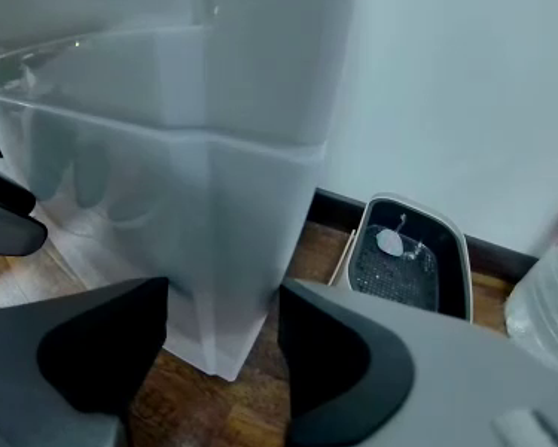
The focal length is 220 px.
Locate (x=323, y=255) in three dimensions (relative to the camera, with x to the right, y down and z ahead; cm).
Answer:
(9.4, 6.8, 49.0)

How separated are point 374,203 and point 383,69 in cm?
21.2

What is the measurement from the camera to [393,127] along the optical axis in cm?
35.5

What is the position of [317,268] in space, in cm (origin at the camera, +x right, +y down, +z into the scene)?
(7.8, 9.1, 46.7)

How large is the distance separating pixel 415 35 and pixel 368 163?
0.231 metres

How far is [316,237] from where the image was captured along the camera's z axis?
0.515 meters

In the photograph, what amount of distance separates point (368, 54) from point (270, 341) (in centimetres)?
47.9

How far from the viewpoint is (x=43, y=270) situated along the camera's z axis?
315 millimetres

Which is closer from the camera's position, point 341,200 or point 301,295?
point 301,295

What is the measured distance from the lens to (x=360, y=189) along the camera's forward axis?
45.7 centimetres

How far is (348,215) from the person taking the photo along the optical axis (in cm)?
49.8

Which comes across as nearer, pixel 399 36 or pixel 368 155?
pixel 399 36

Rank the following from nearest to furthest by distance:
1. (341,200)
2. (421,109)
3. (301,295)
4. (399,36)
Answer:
1. (301,295)
2. (399,36)
3. (421,109)
4. (341,200)

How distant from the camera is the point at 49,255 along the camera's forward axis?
13.22 inches

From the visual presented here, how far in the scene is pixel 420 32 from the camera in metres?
0.244

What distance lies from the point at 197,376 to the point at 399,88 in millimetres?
537

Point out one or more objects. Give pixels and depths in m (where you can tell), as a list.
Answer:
- grated tray (408,255): 0.367 m
- wooden floor (200,437)

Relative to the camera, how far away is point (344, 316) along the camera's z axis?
66mm
